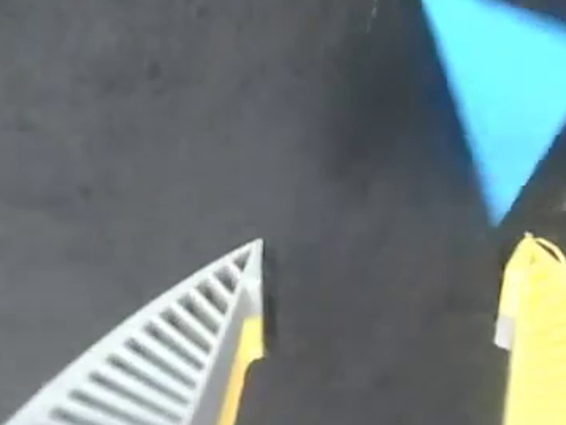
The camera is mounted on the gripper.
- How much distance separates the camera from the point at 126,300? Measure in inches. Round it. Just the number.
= 7
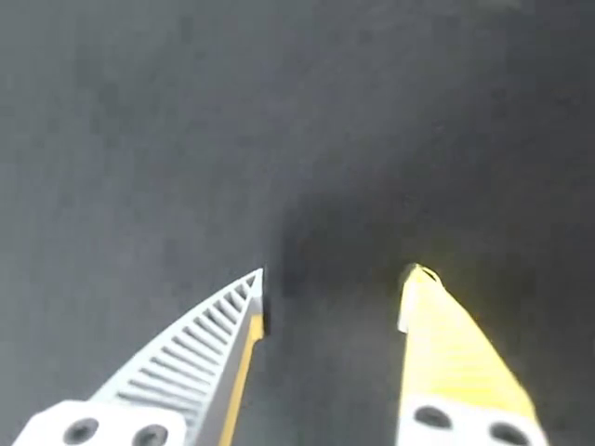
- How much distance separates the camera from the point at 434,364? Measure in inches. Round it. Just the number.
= 3
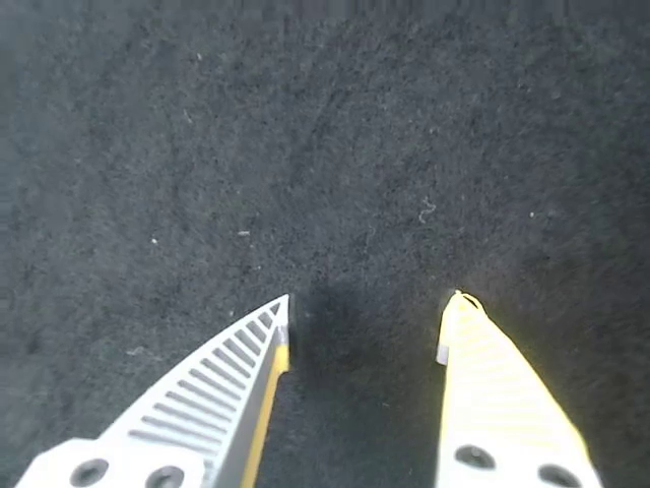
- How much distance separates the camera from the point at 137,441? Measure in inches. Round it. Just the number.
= 3
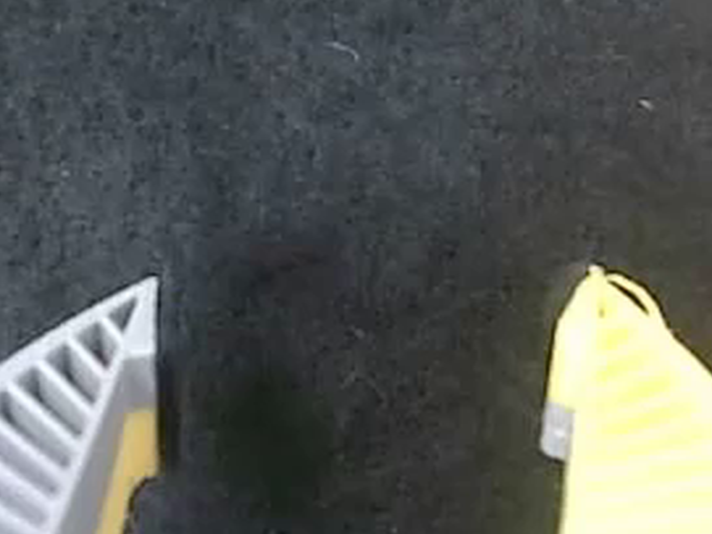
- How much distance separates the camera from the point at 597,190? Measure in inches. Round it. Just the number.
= 5
